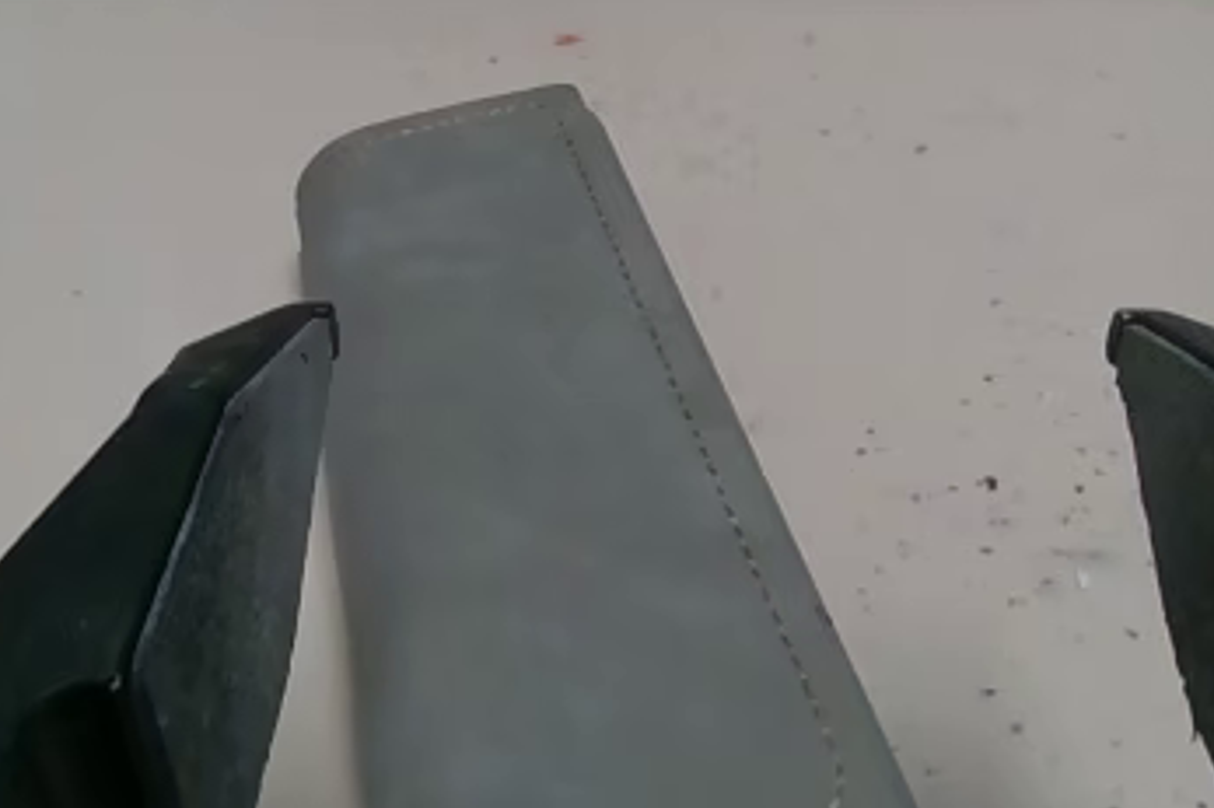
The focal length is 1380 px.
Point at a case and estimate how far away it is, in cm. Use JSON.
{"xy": [554, 508], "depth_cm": 17.3}
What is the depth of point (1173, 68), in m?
0.281
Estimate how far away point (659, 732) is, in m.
0.148
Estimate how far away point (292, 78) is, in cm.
31.8
